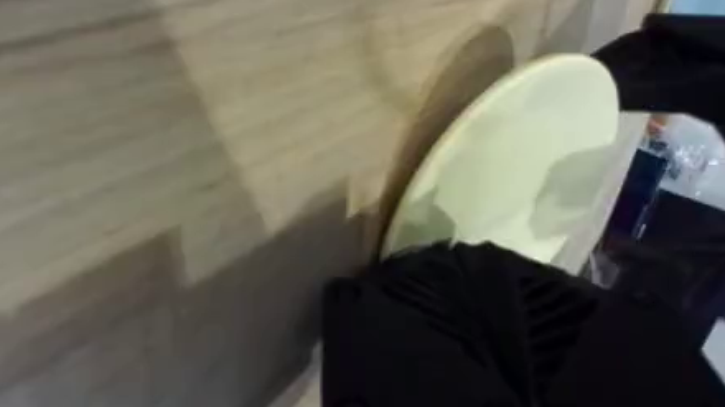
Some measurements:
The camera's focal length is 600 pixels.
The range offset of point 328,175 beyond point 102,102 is 64 mm.
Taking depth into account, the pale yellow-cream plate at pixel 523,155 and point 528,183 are 13 mm apart.
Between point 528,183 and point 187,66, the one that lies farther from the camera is point 528,183.
